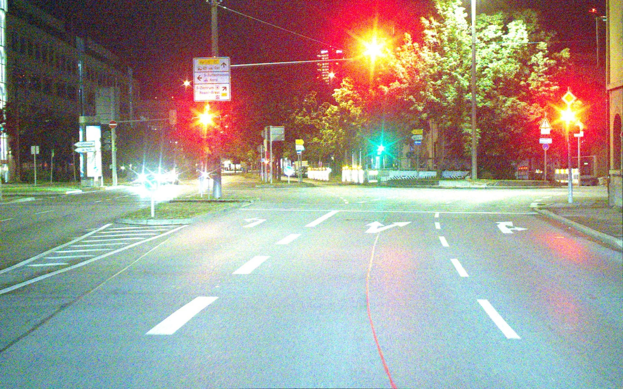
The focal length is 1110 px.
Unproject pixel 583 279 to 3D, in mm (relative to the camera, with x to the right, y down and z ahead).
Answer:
(3858, 1253, 15662)

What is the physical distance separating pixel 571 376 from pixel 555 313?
368 cm

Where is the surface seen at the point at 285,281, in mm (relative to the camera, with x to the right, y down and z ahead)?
(-328, 1219, 14944)

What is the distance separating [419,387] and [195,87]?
124 ft

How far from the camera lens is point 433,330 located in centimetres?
1079

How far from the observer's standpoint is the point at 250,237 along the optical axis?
23.5m

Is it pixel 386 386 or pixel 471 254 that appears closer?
pixel 386 386

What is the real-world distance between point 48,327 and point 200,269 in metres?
6.16

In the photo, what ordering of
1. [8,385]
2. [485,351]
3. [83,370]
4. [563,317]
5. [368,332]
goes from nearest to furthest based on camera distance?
1. [8,385]
2. [83,370]
3. [485,351]
4. [368,332]
5. [563,317]

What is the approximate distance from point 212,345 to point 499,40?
7075cm

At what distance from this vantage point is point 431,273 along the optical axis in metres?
16.6

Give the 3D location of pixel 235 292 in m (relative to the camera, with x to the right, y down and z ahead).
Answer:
(-0.92, 1.27, 13.90)

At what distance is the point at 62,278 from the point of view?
14.9 m

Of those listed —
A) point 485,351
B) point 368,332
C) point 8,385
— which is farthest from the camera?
point 368,332

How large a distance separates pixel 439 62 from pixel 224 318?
61052 millimetres

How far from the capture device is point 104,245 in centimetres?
2120

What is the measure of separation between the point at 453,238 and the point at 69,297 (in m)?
12.6

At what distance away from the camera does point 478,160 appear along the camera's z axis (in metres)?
78.3

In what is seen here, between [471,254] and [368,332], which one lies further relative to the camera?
[471,254]

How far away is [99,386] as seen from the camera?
25.2 feet

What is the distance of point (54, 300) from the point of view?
1258 cm

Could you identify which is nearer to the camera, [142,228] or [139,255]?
[139,255]

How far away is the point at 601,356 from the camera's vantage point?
9.34 m
